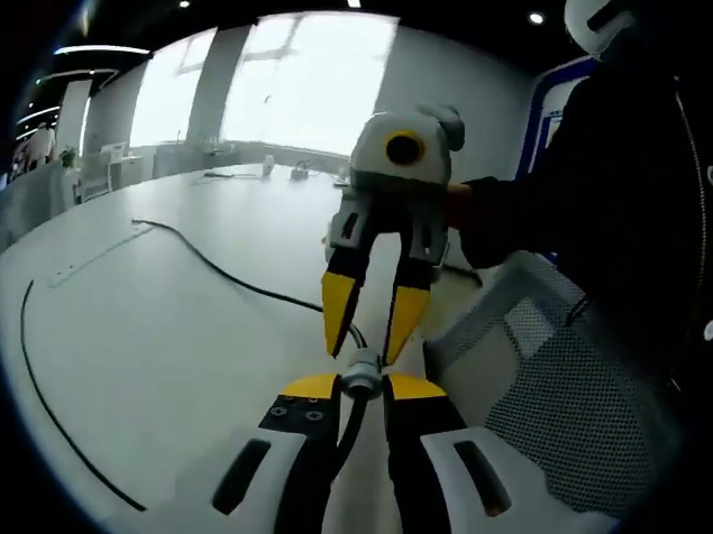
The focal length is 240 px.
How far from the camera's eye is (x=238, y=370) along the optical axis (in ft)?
0.632

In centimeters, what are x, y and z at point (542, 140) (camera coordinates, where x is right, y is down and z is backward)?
(173.9, -119.3, -147.0)

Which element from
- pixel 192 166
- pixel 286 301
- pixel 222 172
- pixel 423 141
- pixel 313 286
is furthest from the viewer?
pixel 192 166

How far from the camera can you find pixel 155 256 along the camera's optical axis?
0.310 m

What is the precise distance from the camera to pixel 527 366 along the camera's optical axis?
158 millimetres

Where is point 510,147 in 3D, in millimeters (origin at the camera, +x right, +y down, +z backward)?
(1543, -1212, -1802)

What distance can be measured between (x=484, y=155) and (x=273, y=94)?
232.6 cm

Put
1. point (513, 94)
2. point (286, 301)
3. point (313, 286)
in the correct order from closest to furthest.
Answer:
1. point (286, 301)
2. point (313, 286)
3. point (513, 94)

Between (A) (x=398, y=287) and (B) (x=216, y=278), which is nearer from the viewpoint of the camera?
(A) (x=398, y=287)

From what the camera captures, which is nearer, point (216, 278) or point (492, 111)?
point (216, 278)

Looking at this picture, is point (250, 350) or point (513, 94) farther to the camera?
point (513, 94)

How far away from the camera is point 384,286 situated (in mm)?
402

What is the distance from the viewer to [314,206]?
78.4cm

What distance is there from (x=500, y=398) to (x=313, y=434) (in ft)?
0.612

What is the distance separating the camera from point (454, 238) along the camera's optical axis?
235.9 cm

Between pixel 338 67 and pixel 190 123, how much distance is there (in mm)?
2062

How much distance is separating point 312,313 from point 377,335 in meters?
0.088

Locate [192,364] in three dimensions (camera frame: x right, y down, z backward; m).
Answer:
(-0.162, 0.095, -0.179)

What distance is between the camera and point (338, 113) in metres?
2.044

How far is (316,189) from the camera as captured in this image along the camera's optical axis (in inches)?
43.94

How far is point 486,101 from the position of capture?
65.25 inches

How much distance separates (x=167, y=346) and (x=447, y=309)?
1882mm

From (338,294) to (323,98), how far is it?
256.4 centimetres
